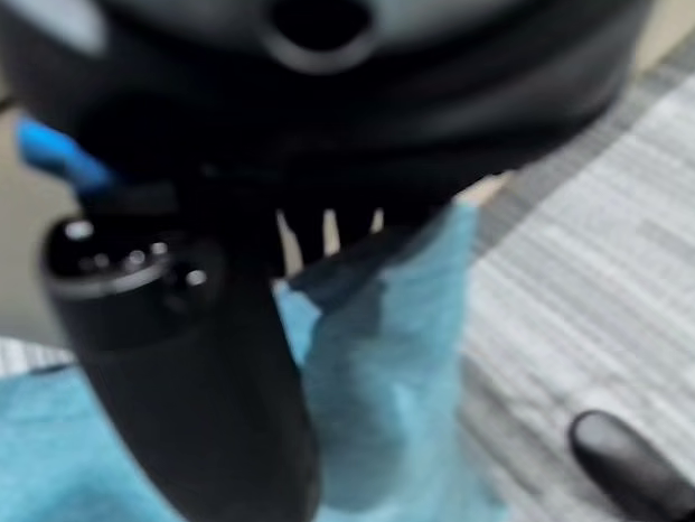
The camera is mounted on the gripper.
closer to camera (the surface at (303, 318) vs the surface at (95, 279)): the surface at (95, 279)
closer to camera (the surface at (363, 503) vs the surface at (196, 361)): the surface at (196, 361)
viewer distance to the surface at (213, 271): 70 millimetres
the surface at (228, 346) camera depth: 77 millimetres
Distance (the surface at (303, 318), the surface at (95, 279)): 65 millimetres
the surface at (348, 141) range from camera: 59 millimetres
